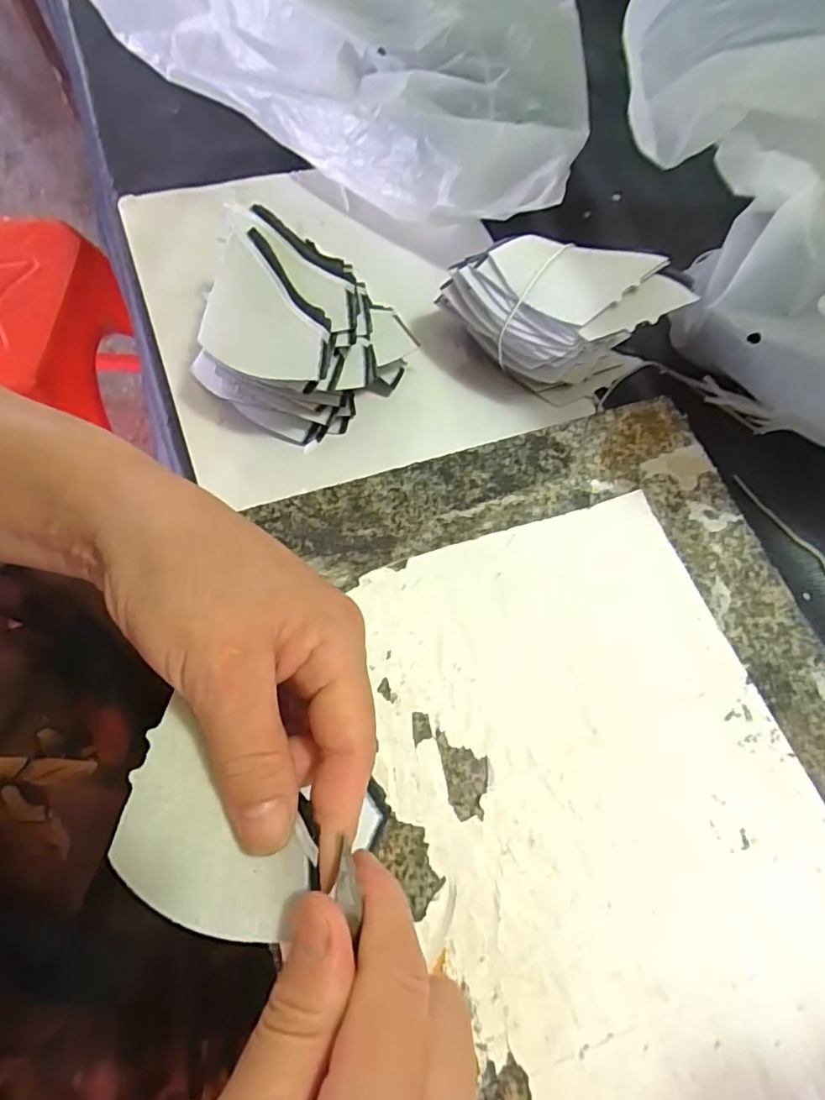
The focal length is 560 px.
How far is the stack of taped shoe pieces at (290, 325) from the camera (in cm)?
33.7
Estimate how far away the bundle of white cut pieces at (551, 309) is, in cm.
34.4
